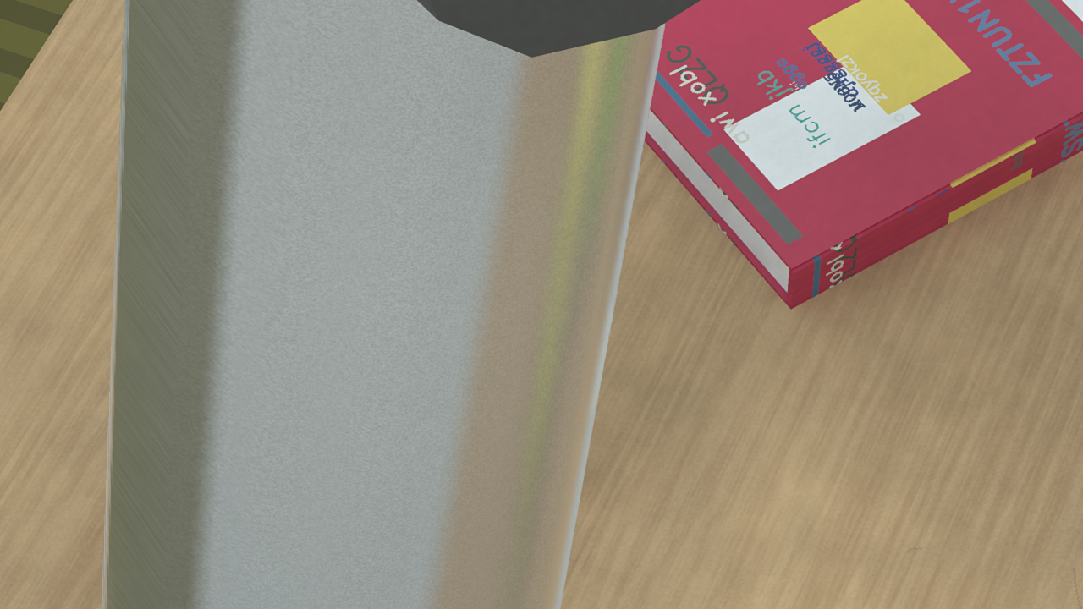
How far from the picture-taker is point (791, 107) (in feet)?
3.488

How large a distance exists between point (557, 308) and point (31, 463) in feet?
1.709

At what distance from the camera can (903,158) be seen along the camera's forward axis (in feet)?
3.453

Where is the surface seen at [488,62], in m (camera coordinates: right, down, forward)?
(-0.006, -0.029, 0.468)

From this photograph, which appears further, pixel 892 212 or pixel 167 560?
pixel 892 212

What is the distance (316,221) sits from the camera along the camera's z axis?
0.488 metres

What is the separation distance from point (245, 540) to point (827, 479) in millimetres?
487

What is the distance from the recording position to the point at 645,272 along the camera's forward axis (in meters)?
1.051

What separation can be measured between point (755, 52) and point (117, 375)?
55.0cm

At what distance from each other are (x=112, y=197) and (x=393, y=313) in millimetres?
578

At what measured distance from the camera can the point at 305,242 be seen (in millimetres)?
491

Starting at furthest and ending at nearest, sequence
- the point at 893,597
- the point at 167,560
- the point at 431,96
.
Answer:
1. the point at 893,597
2. the point at 167,560
3. the point at 431,96

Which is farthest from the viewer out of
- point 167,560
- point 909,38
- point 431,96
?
point 909,38

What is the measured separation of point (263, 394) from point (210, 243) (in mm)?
25

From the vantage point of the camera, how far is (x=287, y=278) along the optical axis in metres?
0.496

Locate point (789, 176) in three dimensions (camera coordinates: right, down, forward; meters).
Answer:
(0.066, -0.034, 1.049)

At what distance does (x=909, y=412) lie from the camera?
3.358ft

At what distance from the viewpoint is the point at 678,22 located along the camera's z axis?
1082 millimetres

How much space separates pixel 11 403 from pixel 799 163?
218mm

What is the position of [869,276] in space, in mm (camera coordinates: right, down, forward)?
(87, -8, 1050)

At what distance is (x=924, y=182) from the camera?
1047 millimetres

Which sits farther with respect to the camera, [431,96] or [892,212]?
[892,212]

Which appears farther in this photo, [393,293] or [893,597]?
[893,597]
